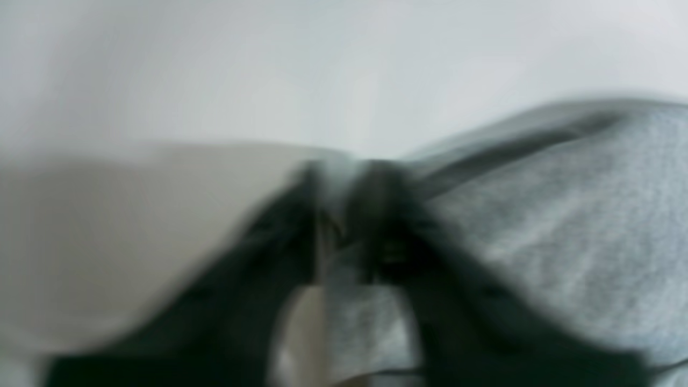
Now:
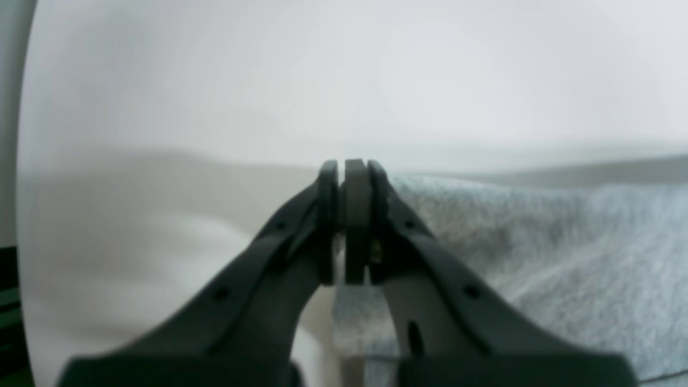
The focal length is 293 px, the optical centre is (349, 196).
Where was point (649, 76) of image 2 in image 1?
out of view
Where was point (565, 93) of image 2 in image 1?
out of view
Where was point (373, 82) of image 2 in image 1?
out of view
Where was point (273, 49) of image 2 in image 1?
out of view
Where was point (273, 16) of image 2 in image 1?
out of view
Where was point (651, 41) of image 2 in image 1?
out of view
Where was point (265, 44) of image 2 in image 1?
out of view
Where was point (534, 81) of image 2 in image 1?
out of view
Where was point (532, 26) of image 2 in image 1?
out of view
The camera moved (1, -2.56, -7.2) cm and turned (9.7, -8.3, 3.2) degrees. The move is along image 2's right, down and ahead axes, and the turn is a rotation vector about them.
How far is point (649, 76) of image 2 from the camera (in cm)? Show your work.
Match in image 1: out of view, so can't triangulate
Depth by eye ~ 17.9 cm
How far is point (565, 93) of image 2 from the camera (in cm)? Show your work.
Match in image 1: out of view, so can't triangulate
Depth by eye ~ 18.5 cm
